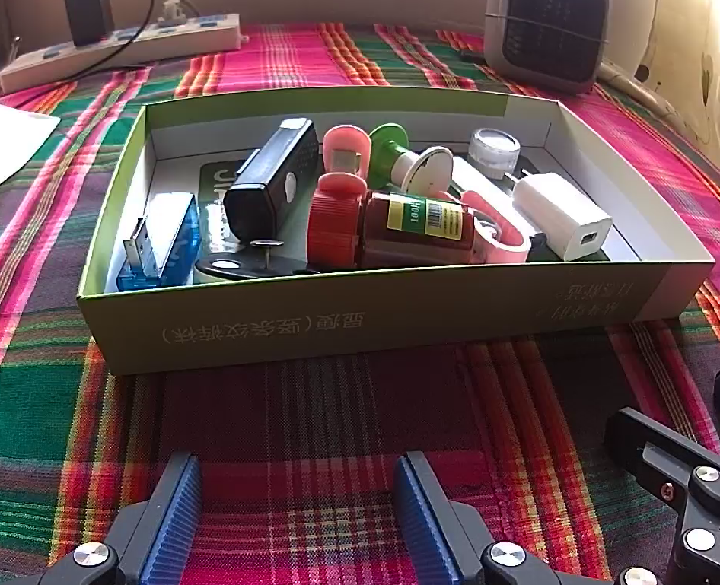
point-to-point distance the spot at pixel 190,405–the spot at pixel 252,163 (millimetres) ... 103
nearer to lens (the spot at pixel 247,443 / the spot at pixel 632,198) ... spot at pixel 247,443
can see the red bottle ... yes
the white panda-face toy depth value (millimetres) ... white panda-face toy not found
